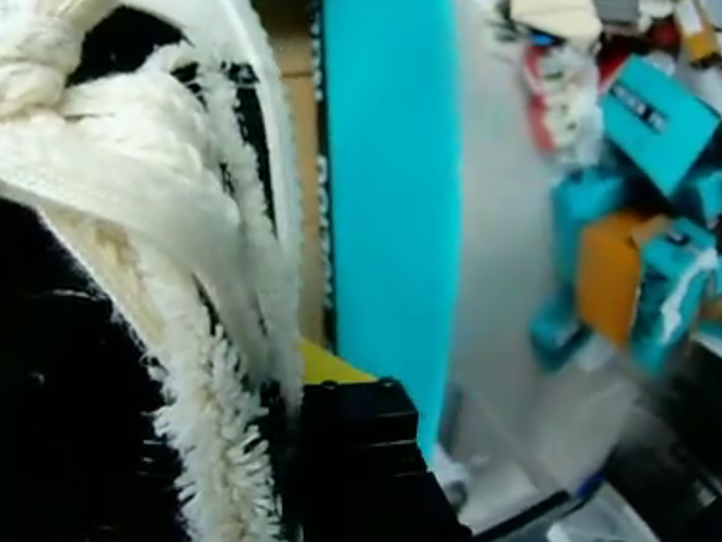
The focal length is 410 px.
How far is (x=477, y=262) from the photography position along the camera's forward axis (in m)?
1.292

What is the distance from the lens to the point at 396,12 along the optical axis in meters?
0.157

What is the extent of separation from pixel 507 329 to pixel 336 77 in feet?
4.504

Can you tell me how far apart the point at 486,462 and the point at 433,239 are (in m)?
1.223

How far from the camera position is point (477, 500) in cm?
104.6

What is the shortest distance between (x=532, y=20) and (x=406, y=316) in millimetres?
1076

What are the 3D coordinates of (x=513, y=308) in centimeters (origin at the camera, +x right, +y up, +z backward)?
(55.5, -15.1, -140.7)

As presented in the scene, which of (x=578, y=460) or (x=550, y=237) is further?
(x=578, y=460)

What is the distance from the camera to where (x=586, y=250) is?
1213mm

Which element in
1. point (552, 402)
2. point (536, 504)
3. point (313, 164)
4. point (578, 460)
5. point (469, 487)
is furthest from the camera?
point (578, 460)

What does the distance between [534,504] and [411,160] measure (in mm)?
1015

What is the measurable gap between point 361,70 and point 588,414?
2309mm

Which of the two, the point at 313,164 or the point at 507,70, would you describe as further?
the point at 507,70

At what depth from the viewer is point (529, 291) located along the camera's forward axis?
1.399m

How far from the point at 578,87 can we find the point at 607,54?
194 mm

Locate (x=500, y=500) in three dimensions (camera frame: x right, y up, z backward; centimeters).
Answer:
(39.4, -62.0, -92.1)

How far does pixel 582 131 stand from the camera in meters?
1.118

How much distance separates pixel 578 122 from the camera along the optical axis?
110.3 centimetres

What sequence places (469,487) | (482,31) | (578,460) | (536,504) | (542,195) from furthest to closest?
(578,460), (542,195), (469,487), (482,31), (536,504)

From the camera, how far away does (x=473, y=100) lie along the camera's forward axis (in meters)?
1.094

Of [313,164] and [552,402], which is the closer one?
[313,164]

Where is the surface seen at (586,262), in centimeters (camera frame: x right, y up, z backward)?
(76.8, -0.5, -123.1)

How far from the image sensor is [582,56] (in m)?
1.012
